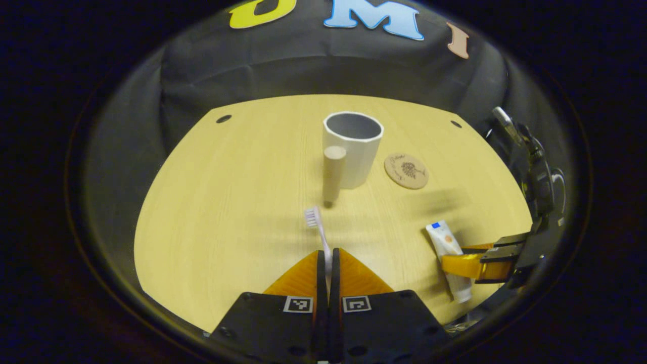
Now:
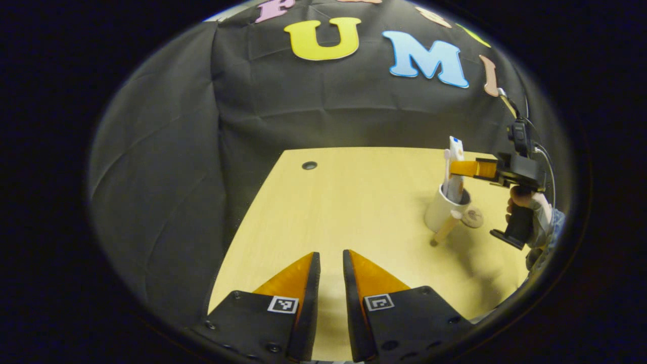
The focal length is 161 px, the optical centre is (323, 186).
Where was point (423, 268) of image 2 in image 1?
[308, 238]
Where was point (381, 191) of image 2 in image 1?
[284, 137]
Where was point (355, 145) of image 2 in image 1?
[281, 97]
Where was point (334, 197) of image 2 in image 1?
[231, 148]
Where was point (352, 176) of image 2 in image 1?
[260, 125]
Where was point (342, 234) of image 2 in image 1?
[220, 185]
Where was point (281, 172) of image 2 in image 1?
[197, 129]
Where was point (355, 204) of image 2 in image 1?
[247, 152]
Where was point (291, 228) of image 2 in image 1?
[185, 182]
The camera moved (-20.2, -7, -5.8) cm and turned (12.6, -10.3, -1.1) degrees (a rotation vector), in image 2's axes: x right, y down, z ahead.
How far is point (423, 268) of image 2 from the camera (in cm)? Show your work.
Match in image 1: (308, 238)
Lens distortion: too large to triangulate
Depth ≈ 25.6 cm
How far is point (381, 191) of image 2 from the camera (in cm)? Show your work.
Match in image 1: (284, 137)
Lens distortion: too large to triangulate
Depth ≈ 47.6 cm
